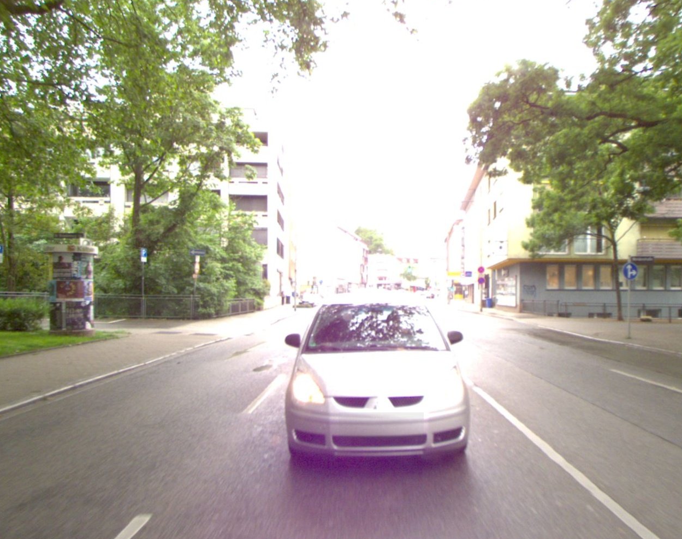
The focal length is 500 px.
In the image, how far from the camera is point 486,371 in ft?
32.6

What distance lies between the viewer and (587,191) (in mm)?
21448

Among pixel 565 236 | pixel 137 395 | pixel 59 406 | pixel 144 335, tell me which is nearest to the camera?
pixel 59 406

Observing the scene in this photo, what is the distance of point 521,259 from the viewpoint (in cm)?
3405

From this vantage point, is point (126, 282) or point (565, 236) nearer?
point (126, 282)

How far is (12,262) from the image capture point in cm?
2829

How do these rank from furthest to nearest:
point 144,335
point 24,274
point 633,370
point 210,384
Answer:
point 24,274 → point 144,335 → point 633,370 → point 210,384

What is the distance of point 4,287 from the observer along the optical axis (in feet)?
91.2

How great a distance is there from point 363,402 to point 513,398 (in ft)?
13.8

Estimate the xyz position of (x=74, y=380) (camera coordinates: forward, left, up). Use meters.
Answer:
(9.36, 4.93, -2.10)

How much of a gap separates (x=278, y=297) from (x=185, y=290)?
84.3 feet

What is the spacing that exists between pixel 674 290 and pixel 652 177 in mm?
20664

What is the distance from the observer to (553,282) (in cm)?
3496

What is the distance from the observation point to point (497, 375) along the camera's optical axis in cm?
947

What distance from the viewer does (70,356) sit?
12245 millimetres

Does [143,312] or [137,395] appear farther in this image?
[143,312]

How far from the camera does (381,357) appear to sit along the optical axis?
5815 mm

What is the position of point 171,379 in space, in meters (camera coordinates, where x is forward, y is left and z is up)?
(9.79, 3.30, -2.18)

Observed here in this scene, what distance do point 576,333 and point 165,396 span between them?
16709 millimetres

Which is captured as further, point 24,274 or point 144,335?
point 24,274

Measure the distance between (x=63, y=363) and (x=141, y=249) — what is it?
16.0 metres

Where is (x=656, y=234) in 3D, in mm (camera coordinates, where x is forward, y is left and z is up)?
(34305, -22253, 2460)

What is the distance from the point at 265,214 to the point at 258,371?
38298 millimetres
